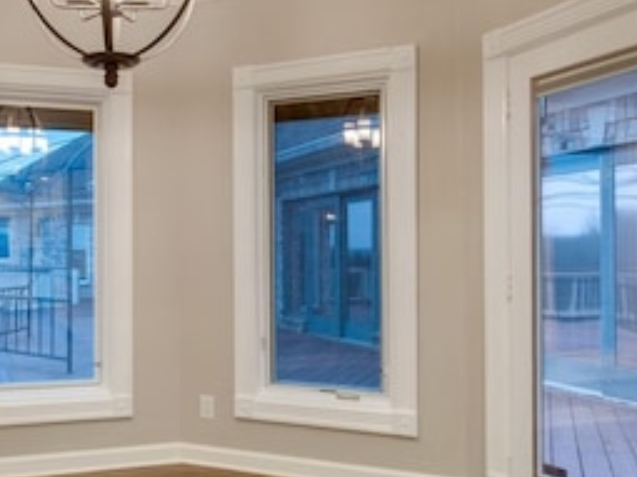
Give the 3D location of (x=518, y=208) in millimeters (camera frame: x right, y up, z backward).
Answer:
(809, 127, -3339)

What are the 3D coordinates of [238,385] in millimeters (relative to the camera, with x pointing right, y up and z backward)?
(-444, -780, -3892)

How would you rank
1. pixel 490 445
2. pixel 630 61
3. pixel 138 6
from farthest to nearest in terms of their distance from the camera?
pixel 490 445 > pixel 630 61 > pixel 138 6

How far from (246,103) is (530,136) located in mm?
1395

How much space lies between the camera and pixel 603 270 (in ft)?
9.90

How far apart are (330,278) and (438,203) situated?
2.20ft

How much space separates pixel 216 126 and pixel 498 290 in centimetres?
162

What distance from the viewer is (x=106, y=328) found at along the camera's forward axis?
3.83m

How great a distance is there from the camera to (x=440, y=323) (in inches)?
144

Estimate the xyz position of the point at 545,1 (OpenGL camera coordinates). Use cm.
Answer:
(87, 95, -316)

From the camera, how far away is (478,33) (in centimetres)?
351

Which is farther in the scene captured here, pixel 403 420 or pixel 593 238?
pixel 403 420

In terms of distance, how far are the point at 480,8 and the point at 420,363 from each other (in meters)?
1.66

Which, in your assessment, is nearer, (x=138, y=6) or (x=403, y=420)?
(x=138, y=6)

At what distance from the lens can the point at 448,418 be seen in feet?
12.0

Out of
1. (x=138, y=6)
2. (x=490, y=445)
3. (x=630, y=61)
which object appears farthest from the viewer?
(x=490, y=445)

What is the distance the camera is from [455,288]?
3629 mm

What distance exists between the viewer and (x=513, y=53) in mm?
3329

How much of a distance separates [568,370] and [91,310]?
2.30 meters

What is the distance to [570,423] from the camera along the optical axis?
318 centimetres

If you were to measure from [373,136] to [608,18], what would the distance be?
4.07ft

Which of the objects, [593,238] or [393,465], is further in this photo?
[393,465]

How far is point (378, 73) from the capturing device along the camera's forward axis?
373 cm
